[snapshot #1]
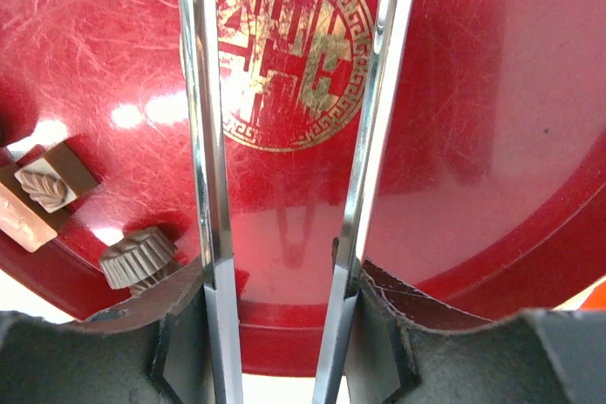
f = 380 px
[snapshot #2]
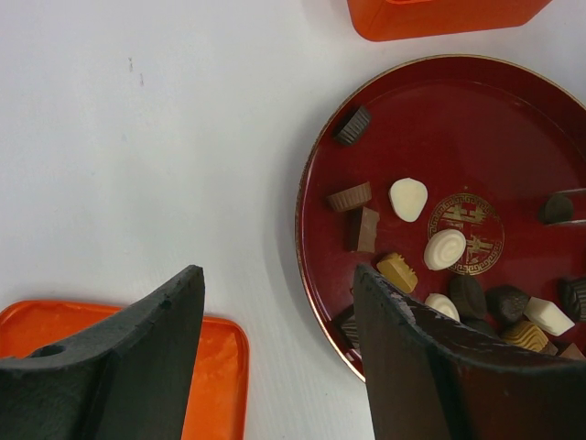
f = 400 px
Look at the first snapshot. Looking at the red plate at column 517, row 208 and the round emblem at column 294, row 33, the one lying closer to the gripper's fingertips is the round emblem.
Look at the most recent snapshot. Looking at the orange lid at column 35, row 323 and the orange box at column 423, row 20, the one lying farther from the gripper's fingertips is the orange box.
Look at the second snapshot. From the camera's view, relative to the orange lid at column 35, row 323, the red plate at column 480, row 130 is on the right.
